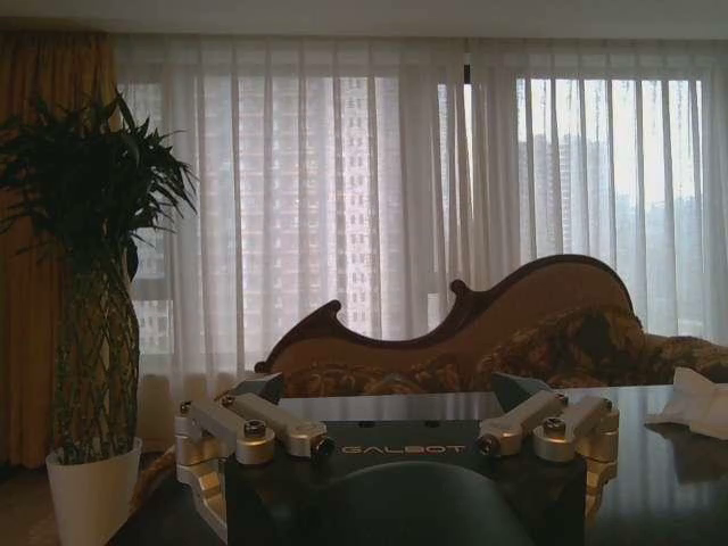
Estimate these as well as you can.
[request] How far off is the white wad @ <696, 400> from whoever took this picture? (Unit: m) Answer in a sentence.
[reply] The camera is separated from the white wad @ <696, 400> by 0.54 m.
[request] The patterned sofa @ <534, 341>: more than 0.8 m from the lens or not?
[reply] Yes
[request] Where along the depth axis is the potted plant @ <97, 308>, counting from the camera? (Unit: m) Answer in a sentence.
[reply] From the viewpoint of this photo, the potted plant @ <97, 308> is 1.71 m away.
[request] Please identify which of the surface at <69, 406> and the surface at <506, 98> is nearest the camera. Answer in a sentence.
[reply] Out of the surface at <69, 406> and the surface at <506, 98>, closest to the camera is the surface at <69, 406>.
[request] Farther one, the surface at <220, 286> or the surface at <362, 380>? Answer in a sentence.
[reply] Between the surface at <362, 380> and the surface at <220, 286>, the one that lies farther from the camera is the surface at <220, 286>.
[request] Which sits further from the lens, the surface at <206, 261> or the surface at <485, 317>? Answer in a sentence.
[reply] Looking at the surface at <485, 317> and the surface at <206, 261>, the one further back is the surface at <206, 261>.
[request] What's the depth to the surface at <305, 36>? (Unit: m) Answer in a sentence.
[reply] Along the camera's viewing axis, the surface at <305, 36> is 2.51 m out.
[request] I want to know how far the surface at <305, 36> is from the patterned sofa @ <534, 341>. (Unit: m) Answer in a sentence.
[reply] The Euclidean distance from the surface at <305, 36> to the patterned sofa @ <534, 341> measures 2.04 m.
